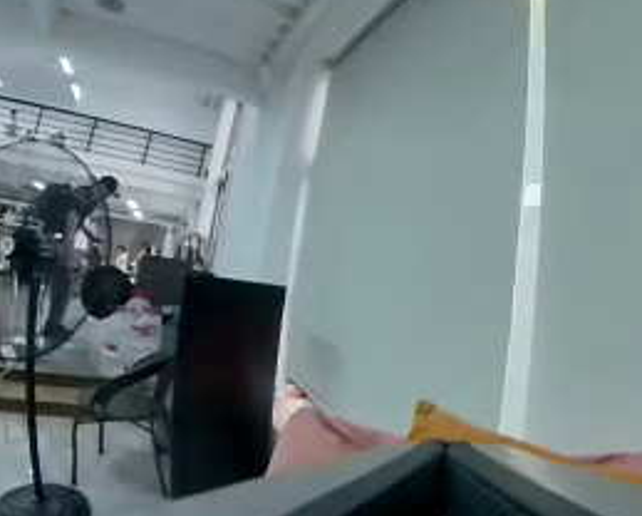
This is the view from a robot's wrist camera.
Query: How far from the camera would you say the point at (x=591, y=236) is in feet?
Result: 2.2 feet.
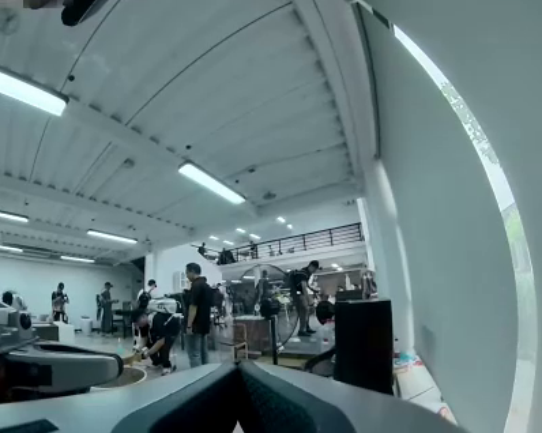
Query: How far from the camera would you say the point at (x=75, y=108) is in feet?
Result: 4.3 feet.
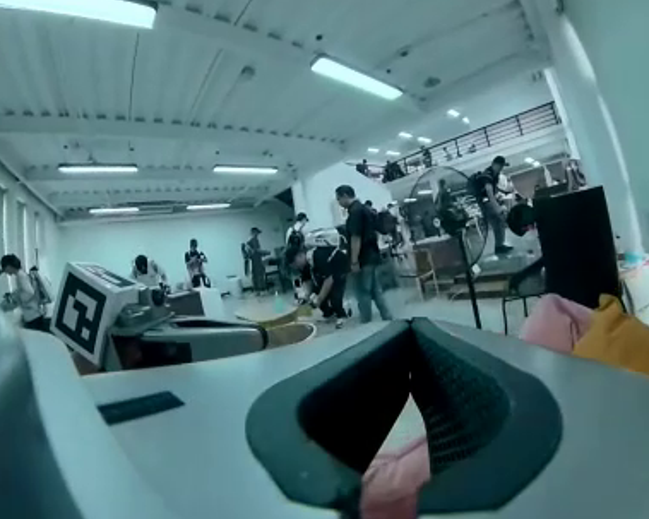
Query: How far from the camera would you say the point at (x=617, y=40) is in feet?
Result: 1.2 feet.
